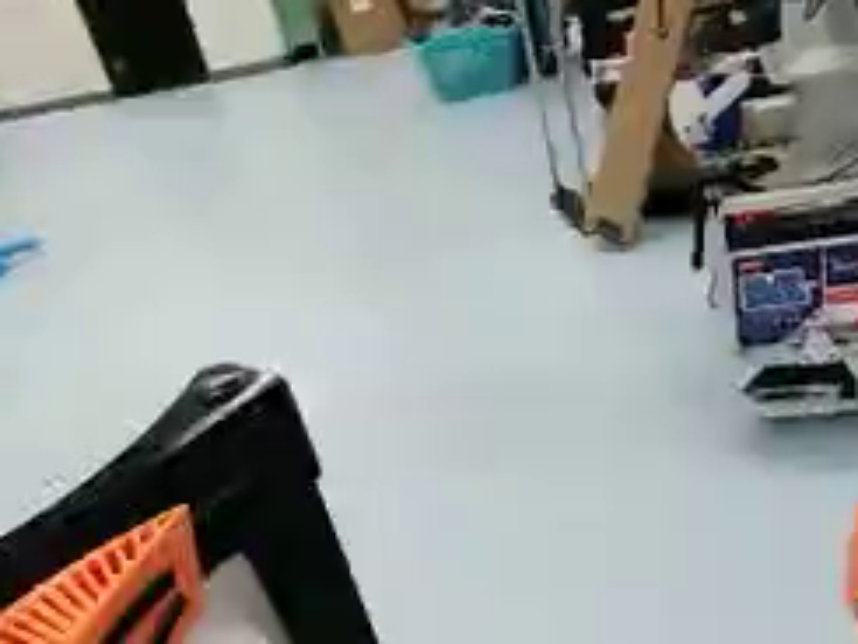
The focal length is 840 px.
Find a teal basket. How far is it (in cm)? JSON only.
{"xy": [471, 61], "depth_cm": 420.5}
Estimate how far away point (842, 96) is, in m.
1.372
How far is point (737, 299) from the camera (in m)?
1.353
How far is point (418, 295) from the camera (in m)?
2.285
